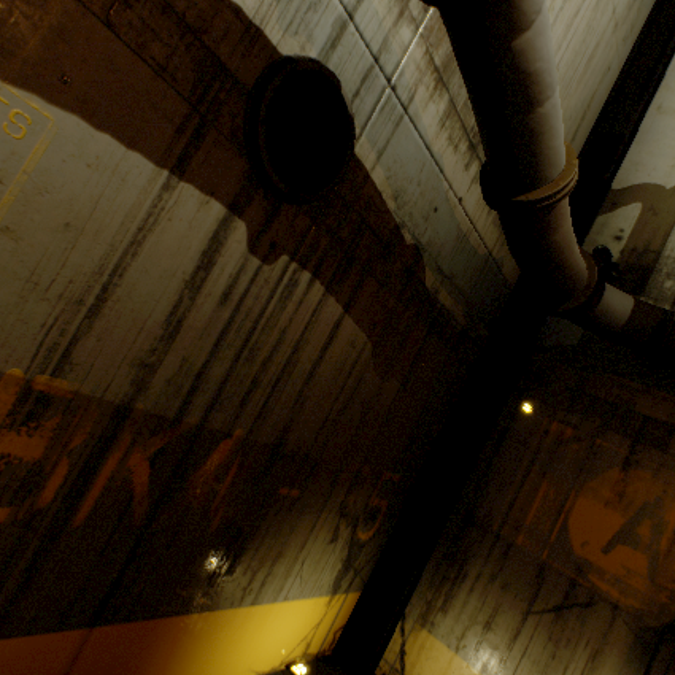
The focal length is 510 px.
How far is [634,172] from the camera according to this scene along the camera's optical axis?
6066 millimetres

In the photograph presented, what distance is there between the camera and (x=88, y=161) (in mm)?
2439

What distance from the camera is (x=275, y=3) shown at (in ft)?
9.24

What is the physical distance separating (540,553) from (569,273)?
3.07 m

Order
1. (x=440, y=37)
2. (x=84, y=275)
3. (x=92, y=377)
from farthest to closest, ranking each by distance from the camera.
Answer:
(x=440, y=37)
(x=92, y=377)
(x=84, y=275)

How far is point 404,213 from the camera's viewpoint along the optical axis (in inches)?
164

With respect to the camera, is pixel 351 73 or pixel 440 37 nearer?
pixel 351 73

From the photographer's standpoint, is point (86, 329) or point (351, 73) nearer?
point (86, 329)

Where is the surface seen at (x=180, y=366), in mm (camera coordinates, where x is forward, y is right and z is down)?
(3129, -911, 175)

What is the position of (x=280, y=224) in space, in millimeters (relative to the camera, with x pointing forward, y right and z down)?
(3313, -342, -714)

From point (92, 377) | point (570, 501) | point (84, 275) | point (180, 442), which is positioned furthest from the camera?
point (570, 501)

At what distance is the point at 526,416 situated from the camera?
226 inches

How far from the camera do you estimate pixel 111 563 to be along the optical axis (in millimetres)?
3242

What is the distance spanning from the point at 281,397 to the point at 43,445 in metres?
1.55

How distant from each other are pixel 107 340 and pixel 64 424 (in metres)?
0.48

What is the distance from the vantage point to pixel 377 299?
4.29 meters

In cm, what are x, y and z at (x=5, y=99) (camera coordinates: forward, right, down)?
(217, -128, -93)

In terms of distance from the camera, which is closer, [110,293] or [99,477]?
[110,293]

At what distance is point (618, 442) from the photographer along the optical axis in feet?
16.8

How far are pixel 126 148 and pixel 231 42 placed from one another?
79 cm

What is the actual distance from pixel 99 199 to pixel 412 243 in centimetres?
257

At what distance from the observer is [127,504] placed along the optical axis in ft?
10.4

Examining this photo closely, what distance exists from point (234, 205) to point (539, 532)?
4568mm
